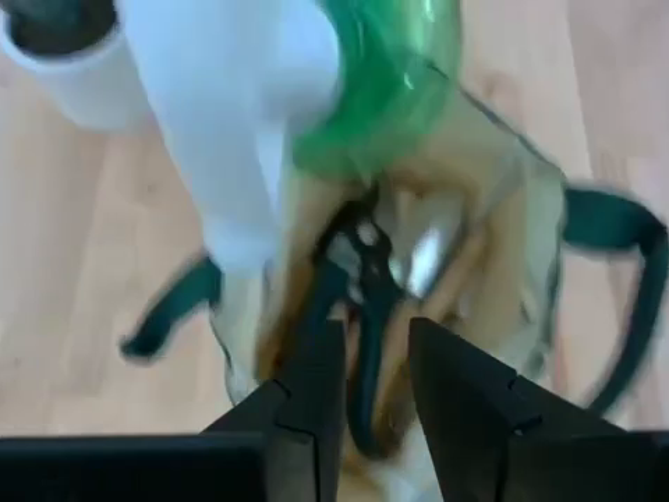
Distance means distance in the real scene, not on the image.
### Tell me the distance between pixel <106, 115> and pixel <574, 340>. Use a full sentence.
The estimated distance from pixel <574, 340> to pixel <106, 115> is 37.0 cm.

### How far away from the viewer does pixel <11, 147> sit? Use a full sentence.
Pixel <11, 147> appears at a camera distance of 34.9 cm.

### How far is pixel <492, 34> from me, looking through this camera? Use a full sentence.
The camera sees pixel <492, 34> at a depth of 38.0 cm.

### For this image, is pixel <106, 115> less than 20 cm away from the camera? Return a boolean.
False

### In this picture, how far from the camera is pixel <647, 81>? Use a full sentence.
The z-distance from the camera to pixel <647, 81> is 36.3 cm.

